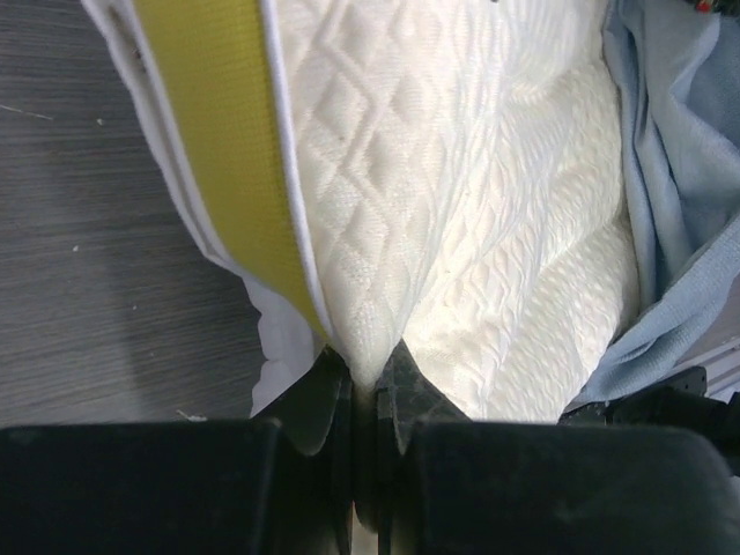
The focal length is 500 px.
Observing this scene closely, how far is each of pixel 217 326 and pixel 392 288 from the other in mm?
231

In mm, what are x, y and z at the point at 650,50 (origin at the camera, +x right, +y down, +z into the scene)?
(199, -161, 352)

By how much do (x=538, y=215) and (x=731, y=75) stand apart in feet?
0.696

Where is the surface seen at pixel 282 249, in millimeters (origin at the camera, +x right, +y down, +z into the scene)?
(-19, -6, 110)

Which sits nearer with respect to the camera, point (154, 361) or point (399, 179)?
point (399, 179)

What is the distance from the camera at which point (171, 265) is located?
11.98 inches

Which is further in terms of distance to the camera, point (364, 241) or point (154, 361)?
point (154, 361)

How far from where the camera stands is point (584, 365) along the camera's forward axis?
1.109ft

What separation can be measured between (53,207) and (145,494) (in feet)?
0.959

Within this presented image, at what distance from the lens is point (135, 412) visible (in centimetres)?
29.8

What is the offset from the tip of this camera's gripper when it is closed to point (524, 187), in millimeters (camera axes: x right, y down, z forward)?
(92, -71, 143)

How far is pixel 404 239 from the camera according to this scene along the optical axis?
120 mm

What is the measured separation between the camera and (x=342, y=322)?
11.0cm

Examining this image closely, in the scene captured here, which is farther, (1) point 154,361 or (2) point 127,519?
(1) point 154,361

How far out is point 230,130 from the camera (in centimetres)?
10.3

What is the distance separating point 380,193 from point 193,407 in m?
0.251

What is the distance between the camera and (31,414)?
10.65 inches

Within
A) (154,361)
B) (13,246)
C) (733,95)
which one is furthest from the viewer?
(733,95)

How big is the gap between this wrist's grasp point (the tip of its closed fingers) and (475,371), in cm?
11.6

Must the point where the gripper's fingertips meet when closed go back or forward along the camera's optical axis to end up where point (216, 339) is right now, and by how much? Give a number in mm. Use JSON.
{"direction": "forward", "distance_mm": 172}

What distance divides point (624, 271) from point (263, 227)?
35.4 cm

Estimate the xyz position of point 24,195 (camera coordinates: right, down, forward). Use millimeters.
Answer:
(-183, -43, 264)

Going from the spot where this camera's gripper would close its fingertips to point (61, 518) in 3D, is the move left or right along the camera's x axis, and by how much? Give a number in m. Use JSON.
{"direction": "left", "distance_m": 0.017}

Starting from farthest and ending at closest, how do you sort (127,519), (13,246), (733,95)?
(733,95) → (13,246) → (127,519)

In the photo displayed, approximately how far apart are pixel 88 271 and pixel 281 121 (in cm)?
22.8

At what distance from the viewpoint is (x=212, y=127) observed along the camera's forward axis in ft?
0.340

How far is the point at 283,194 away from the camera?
10.7 cm
